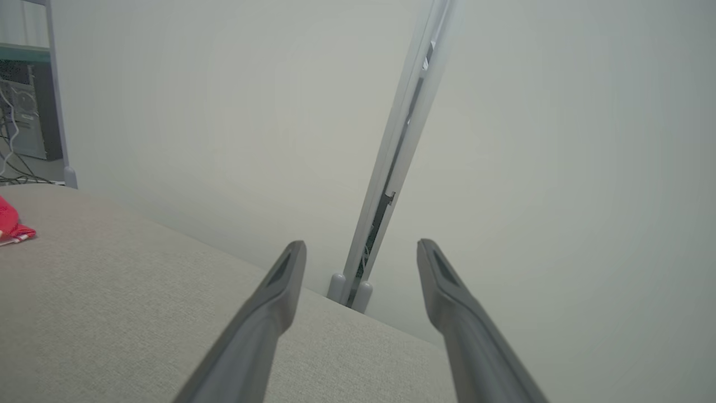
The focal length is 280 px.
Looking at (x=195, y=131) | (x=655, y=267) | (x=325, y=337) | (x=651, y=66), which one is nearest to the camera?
(x=325, y=337)

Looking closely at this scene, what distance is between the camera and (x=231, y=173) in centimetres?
72.0

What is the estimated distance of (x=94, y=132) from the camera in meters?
0.802

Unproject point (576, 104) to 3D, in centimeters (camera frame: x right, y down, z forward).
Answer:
(39.4, -17.7, 48.7)

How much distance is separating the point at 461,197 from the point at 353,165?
24.6 centimetres

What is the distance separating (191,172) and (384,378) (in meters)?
0.701

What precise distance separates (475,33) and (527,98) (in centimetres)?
15.2

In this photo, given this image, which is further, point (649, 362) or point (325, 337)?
point (649, 362)

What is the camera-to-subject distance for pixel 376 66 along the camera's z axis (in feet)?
1.831

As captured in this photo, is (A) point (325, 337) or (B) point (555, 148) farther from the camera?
(B) point (555, 148)

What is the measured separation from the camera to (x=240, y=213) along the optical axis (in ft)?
2.463

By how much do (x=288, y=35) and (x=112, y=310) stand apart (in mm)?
566

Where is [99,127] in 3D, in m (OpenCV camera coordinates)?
(-0.759, -0.223, 0.791)

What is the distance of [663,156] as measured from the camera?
469mm

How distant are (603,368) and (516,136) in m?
0.575

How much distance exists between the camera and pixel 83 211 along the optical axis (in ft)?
1.564

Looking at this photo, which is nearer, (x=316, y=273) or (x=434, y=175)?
(x=434, y=175)

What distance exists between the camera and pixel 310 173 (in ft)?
2.180

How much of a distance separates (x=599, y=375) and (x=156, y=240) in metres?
0.975

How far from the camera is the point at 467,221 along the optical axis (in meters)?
0.604

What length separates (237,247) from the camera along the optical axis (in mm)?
787

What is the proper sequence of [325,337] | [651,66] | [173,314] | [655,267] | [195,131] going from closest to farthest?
1. [173,314]
2. [325,337]
3. [651,66]
4. [655,267]
5. [195,131]

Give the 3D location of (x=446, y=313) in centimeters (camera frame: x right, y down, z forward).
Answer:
(2.6, 3.2, 8.1)
